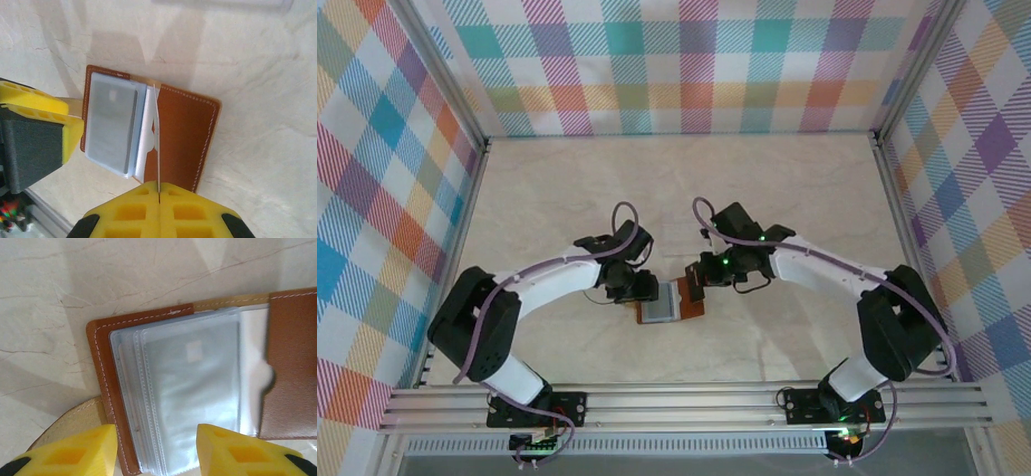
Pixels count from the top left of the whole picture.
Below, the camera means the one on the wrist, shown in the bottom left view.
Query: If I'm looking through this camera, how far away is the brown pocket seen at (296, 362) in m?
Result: 0.123m.
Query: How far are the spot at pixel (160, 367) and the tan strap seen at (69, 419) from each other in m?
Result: 0.058m.
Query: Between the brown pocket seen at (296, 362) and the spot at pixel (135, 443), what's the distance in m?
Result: 0.108m.
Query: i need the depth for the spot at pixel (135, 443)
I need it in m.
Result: 0.122m.
